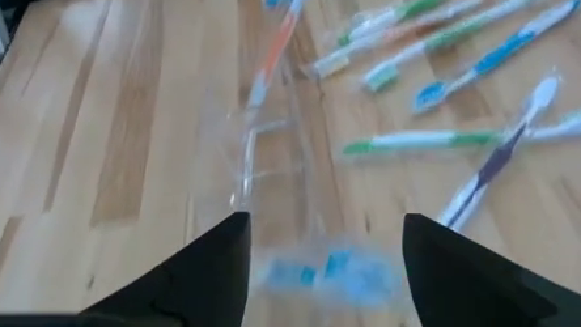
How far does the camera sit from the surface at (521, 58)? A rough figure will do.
35 cm

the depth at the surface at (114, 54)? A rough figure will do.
48 cm

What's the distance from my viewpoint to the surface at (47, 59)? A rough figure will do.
50 cm

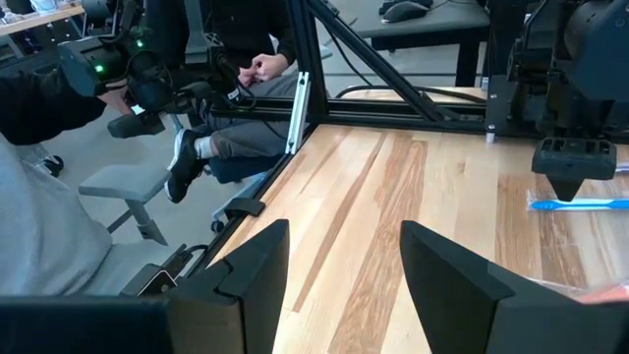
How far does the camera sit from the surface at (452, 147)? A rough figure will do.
50 cm

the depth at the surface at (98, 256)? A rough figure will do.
67 cm

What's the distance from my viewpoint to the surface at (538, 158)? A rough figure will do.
27 cm

